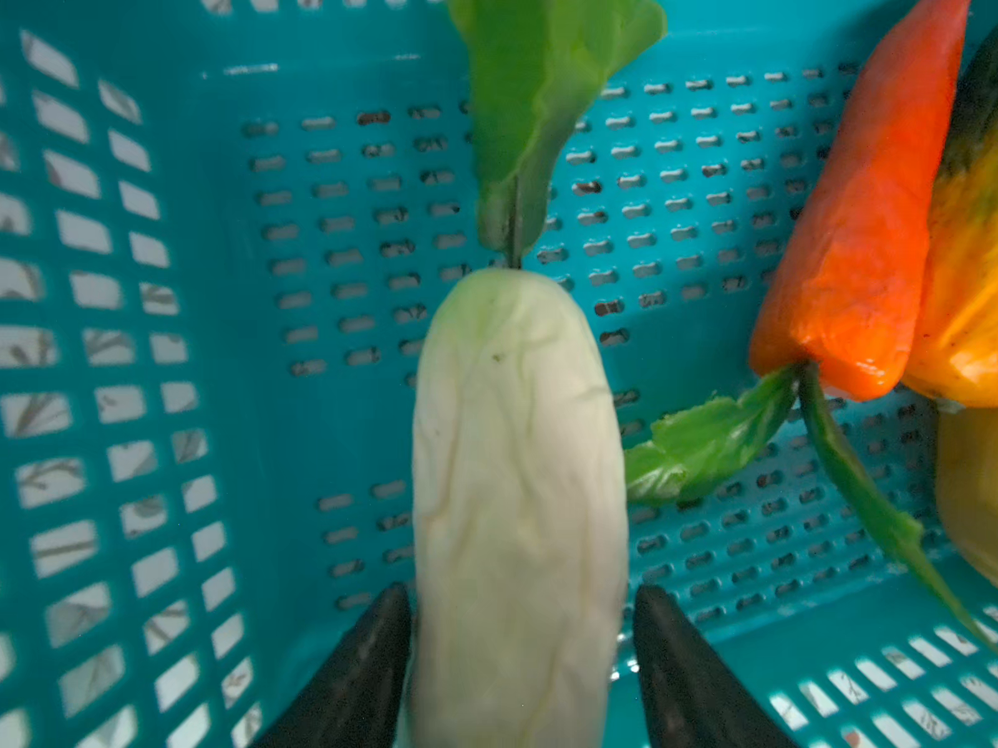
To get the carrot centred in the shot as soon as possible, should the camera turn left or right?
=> Right
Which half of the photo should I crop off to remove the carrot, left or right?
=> Right
